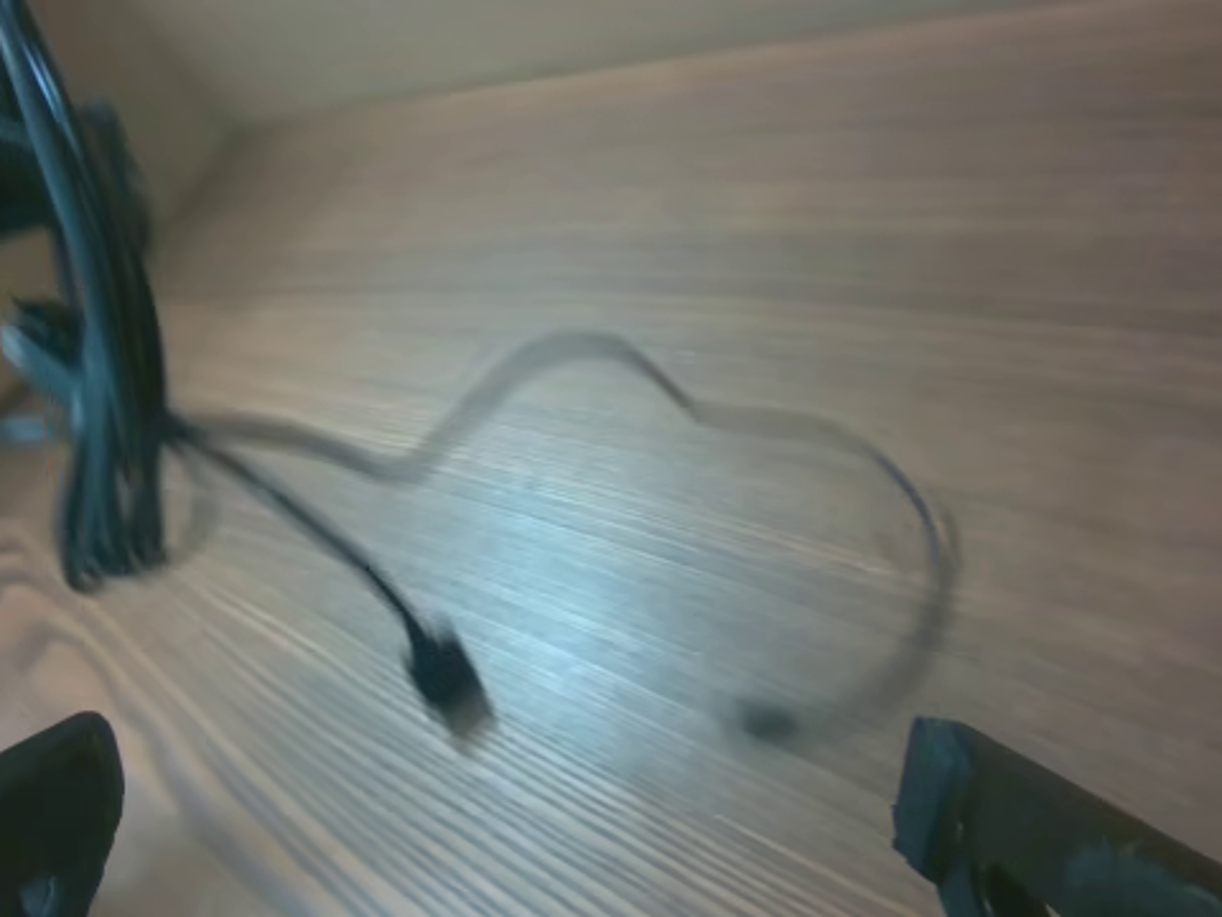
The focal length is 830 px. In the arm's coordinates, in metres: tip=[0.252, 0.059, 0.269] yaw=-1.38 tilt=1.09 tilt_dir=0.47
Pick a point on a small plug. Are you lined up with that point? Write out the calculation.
Small plug: pixel (444, 676)
Going straight down, the gripper lands: below the picture
Error right in the picture ≈ -0.205 m
Error up in the picture ≈ 0.132 m
Picture right, in the arm's axes = (cos(yaw), sin(yaw)) = (cos(-1.38), sin(-1.38)) = (0.190, -0.982)
Picture up, in the arm's axes = (-sin(yaw), cos(yaw)) = (0.982, 0.190)
Move = error right × picture right + error up × picture up = -0.205 × (0.190, -0.982) + 0.132 × (0.982, 0.190) = (0.091, 0.226) m
Target = tip + move = (0.252, 0.059) + (0.091, 0.226) = (0.343, 0.285) m
Distance to move = √(0.091² + 0.226²) = 0.244 m
Lined up (within 0.02 m)? 0.244 ≥ 0.02, so no
